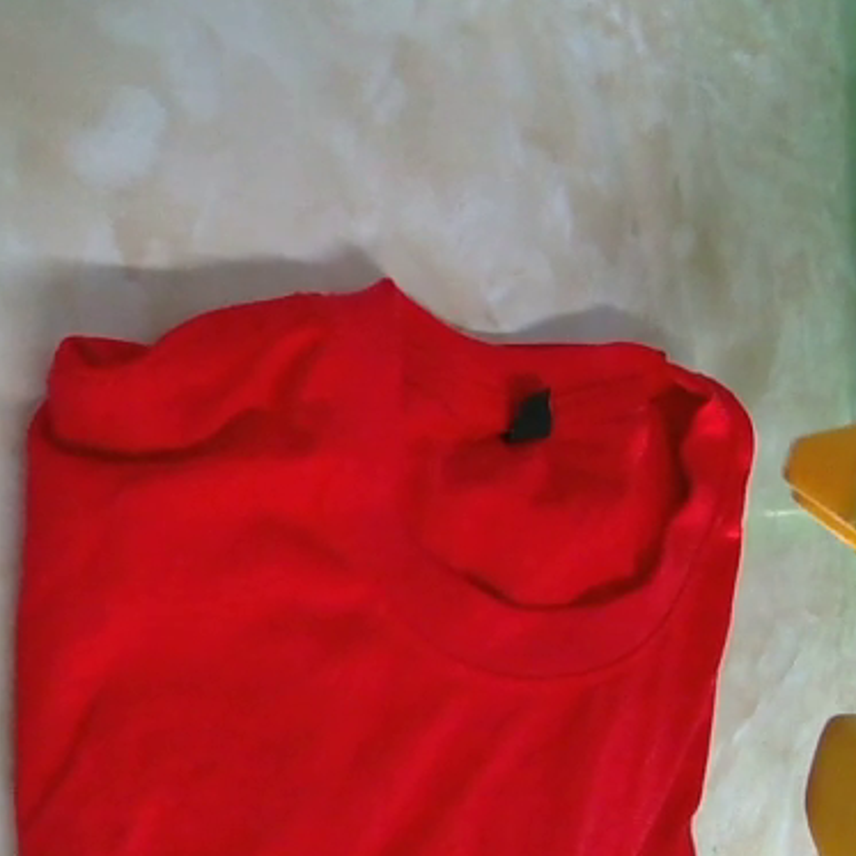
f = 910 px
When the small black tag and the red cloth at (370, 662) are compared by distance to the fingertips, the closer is the red cloth.
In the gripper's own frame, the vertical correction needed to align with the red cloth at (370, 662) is 3.1 inches down.
